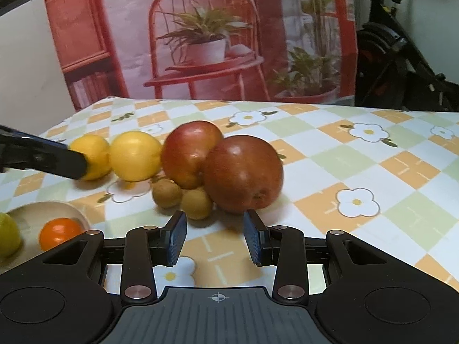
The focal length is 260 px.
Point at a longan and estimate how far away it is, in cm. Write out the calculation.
Location: (196, 203)
Endpoints: (185, 190), (206, 218)
Size in pixels = sqrt((206 - 185)^2 + (218 - 190)^2) = 35 px
Real size ≈ 2.8 cm
Distance = focal length * real size / size in pixels = 260 * 2.8 / 35 = 20.8 cm
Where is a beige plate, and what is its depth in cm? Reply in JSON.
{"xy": [49, 206], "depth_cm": 22.3}
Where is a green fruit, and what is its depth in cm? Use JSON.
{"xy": [1, 234], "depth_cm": 17.5}
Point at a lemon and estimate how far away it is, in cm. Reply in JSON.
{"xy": [95, 155], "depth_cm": 28.0}
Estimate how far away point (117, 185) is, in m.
0.285
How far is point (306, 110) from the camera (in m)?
0.379
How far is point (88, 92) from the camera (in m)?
0.819
